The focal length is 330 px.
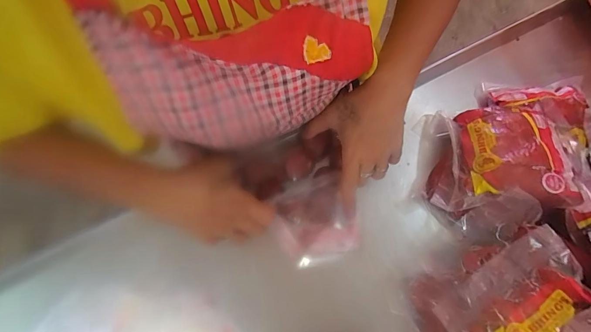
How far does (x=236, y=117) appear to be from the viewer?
0.272 metres

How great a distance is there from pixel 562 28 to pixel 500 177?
0.302 meters

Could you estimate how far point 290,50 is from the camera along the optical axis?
25.5 cm

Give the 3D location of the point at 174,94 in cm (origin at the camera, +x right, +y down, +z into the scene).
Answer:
(-9.0, -5.3, 24.5)

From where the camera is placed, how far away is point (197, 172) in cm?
32.6

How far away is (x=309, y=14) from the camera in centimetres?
24.1

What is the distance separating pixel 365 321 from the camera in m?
0.397

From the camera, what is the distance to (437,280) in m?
0.377

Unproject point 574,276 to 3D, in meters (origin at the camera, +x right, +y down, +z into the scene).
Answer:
(0.269, 0.106, 0.315)

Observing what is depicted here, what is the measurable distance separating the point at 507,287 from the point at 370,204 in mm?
174

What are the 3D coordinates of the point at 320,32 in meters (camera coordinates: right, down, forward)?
(0.019, -0.101, 0.249)

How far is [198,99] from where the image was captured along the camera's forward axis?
253mm

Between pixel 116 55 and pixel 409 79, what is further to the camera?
pixel 409 79

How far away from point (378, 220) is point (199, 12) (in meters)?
0.330

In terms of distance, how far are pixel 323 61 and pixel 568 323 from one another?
0.342 meters

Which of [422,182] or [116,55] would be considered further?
[422,182]

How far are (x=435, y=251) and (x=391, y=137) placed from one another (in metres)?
0.154

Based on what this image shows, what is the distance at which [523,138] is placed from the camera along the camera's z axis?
372mm

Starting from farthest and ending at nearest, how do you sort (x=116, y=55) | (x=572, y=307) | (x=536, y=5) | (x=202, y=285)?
(x=536, y=5) → (x=202, y=285) → (x=572, y=307) → (x=116, y=55)

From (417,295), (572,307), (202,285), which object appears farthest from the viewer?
(202,285)

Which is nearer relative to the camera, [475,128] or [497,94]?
[475,128]

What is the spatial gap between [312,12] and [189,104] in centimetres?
11.5

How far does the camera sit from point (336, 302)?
1.381 ft
